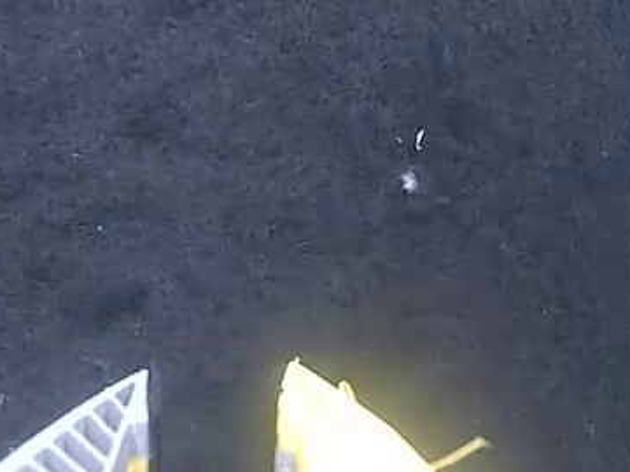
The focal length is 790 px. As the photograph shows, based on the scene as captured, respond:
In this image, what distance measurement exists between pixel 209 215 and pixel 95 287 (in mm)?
36

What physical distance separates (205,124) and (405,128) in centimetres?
6.1

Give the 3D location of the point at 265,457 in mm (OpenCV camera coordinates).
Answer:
(-12, 54, 193)

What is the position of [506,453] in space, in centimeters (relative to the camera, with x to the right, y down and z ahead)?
(5.2, 5.9, 21.9)

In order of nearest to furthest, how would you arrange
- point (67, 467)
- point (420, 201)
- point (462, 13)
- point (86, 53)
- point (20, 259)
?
point (67, 467) < point (20, 259) < point (86, 53) < point (420, 201) < point (462, 13)

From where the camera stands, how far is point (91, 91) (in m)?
0.207

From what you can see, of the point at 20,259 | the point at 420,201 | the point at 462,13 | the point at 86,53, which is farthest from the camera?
the point at 462,13

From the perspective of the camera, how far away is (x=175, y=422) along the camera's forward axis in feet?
0.614

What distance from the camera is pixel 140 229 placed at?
20.0cm

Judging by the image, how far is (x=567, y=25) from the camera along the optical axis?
28.2cm

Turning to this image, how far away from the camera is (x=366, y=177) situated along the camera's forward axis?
0.757ft

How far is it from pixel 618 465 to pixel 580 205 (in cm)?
7.9

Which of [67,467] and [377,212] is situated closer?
[67,467]

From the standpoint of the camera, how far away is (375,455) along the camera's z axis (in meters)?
0.114

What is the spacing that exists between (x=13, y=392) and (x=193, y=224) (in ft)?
0.203

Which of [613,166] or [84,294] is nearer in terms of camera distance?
[84,294]

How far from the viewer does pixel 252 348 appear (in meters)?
0.201

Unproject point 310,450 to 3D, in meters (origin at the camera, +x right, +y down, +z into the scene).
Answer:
(-0.001, 0.031, 0.115)

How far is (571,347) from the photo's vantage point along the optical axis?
23.9cm

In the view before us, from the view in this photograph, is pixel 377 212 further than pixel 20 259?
Yes

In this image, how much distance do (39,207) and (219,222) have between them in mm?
46

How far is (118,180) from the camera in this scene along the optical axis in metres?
0.202

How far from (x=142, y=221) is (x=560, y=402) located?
128 mm
